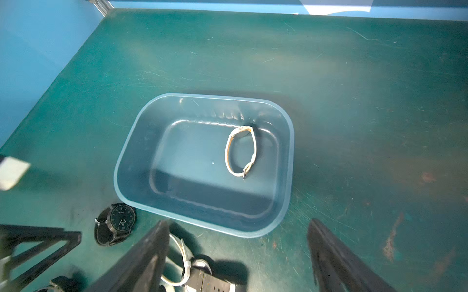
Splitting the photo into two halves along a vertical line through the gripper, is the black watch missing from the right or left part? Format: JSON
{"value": "right"}
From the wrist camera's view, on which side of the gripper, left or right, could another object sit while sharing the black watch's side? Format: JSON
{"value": "left"}
